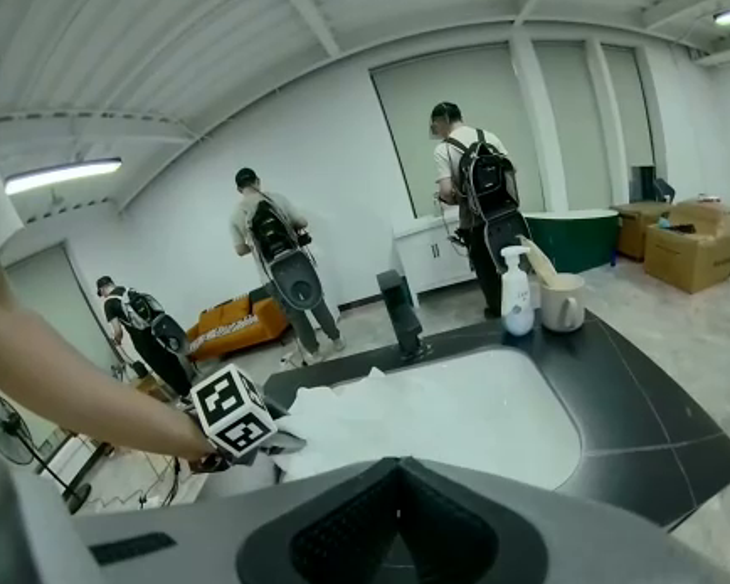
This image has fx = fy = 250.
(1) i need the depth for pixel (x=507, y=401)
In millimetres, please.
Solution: 329 mm.
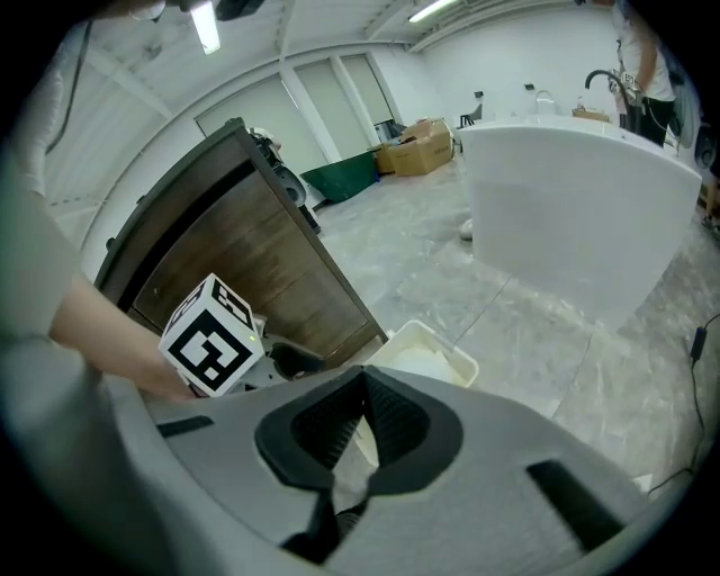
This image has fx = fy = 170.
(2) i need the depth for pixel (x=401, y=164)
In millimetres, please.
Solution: 2169 mm.
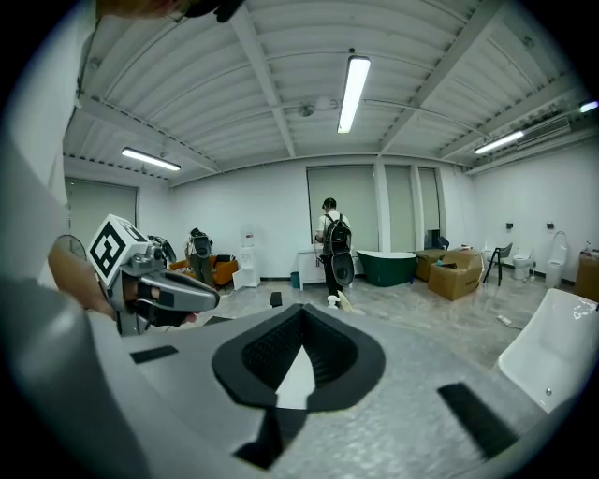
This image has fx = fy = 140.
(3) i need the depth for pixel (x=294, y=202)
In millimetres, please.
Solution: 3193 mm.
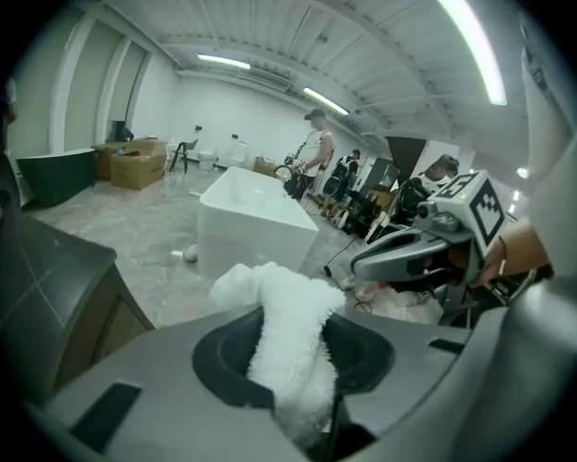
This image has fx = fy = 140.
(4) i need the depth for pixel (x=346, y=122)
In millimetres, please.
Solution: 3565 mm.
